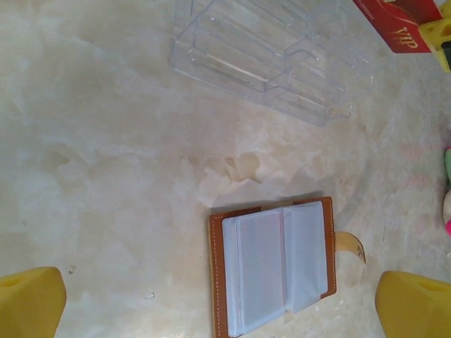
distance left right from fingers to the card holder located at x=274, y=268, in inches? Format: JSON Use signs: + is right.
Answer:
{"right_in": 1.9}
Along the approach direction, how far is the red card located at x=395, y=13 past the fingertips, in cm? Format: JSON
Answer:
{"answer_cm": 20.1}
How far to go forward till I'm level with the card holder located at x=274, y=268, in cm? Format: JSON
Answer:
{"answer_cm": 14.1}
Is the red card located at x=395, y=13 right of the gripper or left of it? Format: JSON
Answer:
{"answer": "right"}
